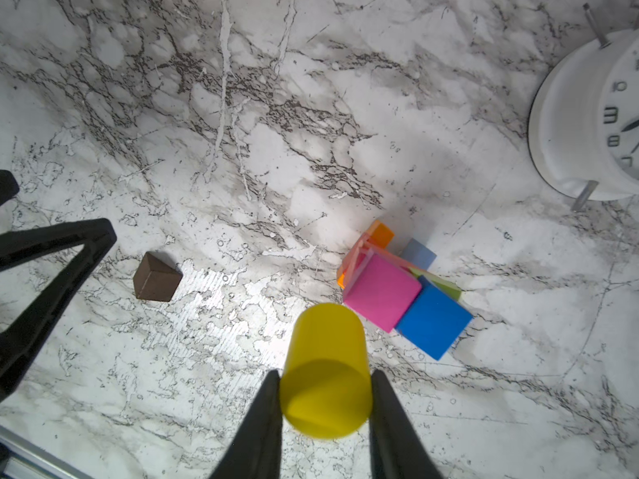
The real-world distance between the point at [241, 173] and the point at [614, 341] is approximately 362 millimetres.
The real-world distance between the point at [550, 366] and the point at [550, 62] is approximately 247 millimetres.
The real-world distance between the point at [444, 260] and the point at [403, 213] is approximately 55 millimetres.
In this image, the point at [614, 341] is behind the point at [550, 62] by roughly 36 millimetres.
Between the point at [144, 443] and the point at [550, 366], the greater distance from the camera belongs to the point at [144, 443].
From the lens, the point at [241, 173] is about 239 millimetres away.
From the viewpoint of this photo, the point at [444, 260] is 240 millimetres away.
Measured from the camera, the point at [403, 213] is 235 millimetres away.
